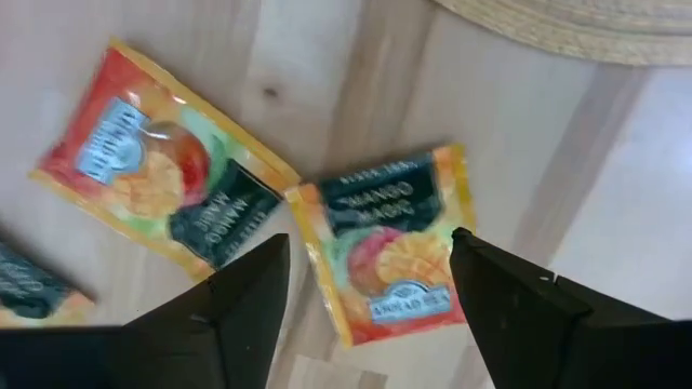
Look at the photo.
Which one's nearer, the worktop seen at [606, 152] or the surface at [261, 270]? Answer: surface at [261, 270]
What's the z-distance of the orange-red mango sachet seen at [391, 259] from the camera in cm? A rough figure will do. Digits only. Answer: 14
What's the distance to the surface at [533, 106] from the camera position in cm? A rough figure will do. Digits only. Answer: 12
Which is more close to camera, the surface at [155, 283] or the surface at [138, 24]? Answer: surface at [138, 24]
